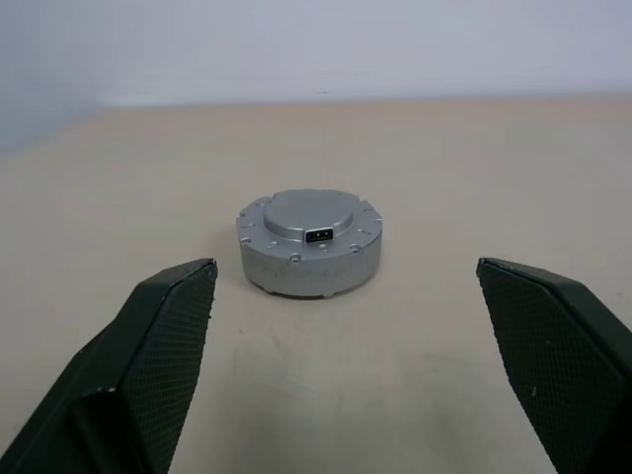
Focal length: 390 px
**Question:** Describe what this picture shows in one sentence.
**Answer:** A round grey metal device with a small black connector sits on a plain beige surface, with two dark gripper fingers reaching in from the lower left and right.

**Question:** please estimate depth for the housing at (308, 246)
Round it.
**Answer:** 0.21 m

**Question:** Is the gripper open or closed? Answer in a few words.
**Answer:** The gripper is open.

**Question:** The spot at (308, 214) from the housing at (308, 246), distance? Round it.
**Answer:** 0.02 m

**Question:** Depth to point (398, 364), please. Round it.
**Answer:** 0.17 m

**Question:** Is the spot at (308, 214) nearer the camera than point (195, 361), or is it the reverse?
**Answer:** point (195, 361)

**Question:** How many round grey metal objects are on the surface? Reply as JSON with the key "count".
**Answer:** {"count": 1}

